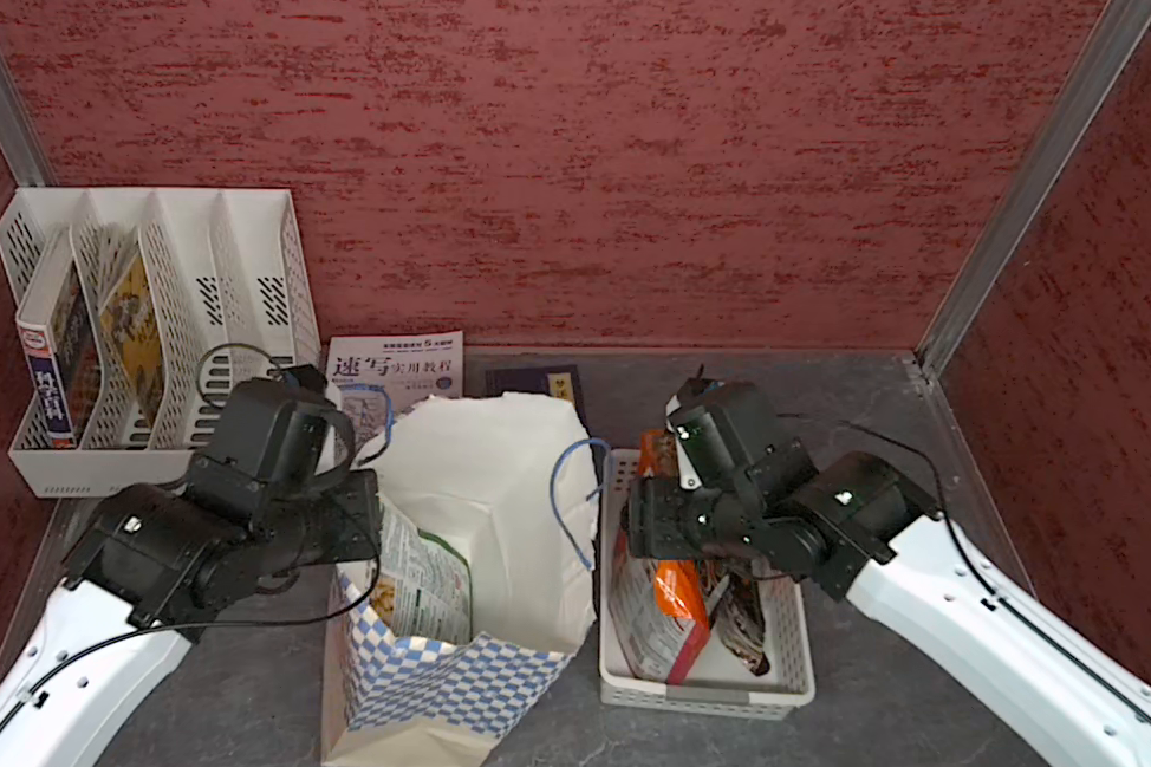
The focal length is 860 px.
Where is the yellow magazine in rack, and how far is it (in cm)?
(129, 312), 100.5 cm
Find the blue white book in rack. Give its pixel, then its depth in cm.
(56, 325), 94.4 cm
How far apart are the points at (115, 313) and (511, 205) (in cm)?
49.0
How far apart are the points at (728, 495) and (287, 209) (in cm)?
65.6
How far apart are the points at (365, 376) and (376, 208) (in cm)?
23.6
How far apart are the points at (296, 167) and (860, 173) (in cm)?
69.0
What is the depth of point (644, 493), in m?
0.690
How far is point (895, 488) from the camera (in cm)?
52.3
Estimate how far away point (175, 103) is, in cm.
97.3
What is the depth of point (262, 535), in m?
0.506
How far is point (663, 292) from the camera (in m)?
1.195
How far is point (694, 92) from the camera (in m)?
0.962
